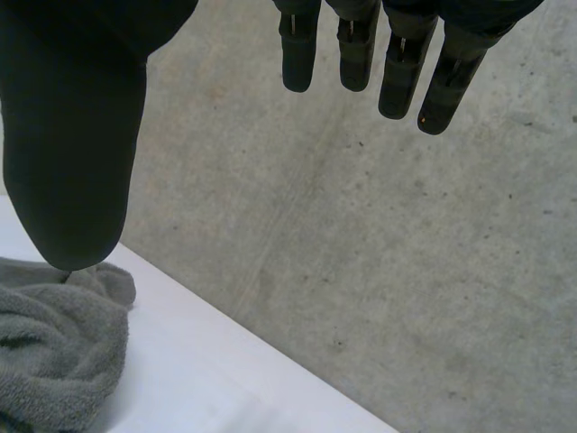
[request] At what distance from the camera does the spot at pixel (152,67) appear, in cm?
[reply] 82 centimetres.
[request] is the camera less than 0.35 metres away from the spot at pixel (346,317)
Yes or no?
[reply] No.
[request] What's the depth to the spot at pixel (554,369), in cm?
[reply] 55 centimetres.
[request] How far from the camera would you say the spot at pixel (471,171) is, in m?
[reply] 0.60 metres.
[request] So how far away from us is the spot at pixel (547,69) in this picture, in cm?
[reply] 57 centimetres.
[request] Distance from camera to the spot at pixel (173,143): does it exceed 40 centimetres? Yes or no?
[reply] Yes.
